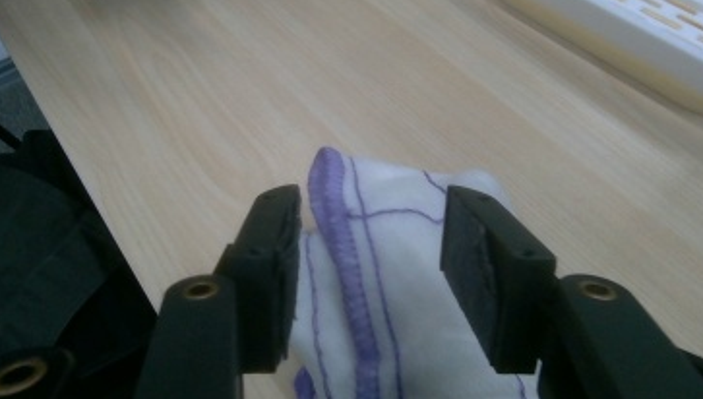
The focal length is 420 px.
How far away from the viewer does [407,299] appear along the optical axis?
0.15m

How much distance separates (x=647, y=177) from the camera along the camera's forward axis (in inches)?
7.86

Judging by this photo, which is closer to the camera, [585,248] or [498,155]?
[585,248]

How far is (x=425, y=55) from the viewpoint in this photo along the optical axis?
234 millimetres

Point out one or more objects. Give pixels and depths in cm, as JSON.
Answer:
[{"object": "cloth", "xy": [378, 277], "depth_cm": 15.9}]

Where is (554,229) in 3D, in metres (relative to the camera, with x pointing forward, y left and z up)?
(0.186, -0.088, -0.013)

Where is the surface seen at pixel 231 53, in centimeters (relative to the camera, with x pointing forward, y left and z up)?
(23.0, 6.7, 8.2)

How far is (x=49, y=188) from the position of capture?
0.903 feet

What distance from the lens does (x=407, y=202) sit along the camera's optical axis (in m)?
0.18

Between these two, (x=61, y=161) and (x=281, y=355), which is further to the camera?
(x=61, y=161)

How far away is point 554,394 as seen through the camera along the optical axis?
2.68 inches

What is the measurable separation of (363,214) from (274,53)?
0.12m

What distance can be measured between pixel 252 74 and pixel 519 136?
141 millimetres

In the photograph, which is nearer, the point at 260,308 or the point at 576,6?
the point at 260,308

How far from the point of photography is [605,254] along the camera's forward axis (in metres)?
0.18

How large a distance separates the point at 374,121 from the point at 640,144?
0.423 ft

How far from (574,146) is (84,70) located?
0.849 ft

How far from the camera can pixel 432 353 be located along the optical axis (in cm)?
14.2
